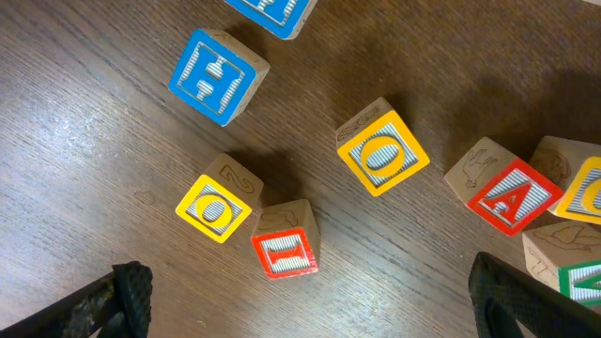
**Which way should the gripper drift, right or left, to bump into the green-bordered cube at [578, 275]?**
right

**Which side of the green-bordered cube at [578, 275] is the midpoint between the green-bordered cube at [578, 275] and the yellow-faced cube at [380, 151], right or left?**
left

**Viewed from the camera, which direction does the red-faced cube at [286, 238] move if it trades places with the yellow-faced cube at [380, 151]: right or left?**
right

**Which of the yellow-faced cube at [380, 151] or the red-faced cube at [286, 238] has the larger y coordinate if y increases downward in the image?**
the red-faced cube

